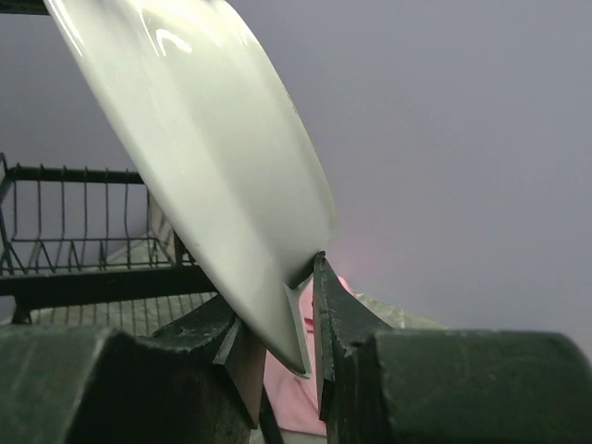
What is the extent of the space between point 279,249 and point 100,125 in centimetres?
61.6

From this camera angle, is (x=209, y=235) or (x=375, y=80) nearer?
(x=209, y=235)

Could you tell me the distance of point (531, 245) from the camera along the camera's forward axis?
2.028ft

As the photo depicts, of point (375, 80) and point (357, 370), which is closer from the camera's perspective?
point (357, 370)

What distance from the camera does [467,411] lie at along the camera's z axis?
29 millimetres

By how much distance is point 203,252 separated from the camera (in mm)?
86

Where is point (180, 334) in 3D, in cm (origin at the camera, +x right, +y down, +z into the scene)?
(-2.4, 2.3, 7.2)

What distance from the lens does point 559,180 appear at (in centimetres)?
56.7

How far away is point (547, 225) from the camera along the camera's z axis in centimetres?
59.7

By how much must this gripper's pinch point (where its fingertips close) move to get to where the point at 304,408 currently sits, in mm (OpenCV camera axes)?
(8, 237, 341)

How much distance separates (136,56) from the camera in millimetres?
84

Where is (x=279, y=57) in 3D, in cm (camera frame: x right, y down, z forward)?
(-4.1, -29.0, 64.7)

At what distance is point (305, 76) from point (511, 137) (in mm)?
355

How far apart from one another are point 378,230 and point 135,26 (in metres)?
0.650

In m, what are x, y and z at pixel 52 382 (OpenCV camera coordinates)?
(-0.022, 0.014, 0.031)

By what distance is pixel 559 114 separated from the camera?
535mm

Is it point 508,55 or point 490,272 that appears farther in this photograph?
point 490,272

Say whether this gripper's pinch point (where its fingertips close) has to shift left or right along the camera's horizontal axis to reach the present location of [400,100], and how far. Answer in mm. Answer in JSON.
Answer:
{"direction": "right", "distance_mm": 169}

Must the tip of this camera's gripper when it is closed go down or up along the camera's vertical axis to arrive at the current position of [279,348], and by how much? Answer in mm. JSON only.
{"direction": "down", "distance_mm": 19}

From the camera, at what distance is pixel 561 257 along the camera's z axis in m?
0.608

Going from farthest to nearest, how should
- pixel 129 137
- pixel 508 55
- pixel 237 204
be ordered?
pixel 508 55
pixel 237 204
pixel 129 137

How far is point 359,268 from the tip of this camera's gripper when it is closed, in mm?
620

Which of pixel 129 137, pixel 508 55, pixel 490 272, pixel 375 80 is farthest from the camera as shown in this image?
pixel 490 272

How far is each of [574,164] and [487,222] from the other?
0.500 ft

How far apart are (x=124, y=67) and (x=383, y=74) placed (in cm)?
58.4

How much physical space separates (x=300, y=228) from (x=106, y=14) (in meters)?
0.077

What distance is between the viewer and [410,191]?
65.7 centimetres
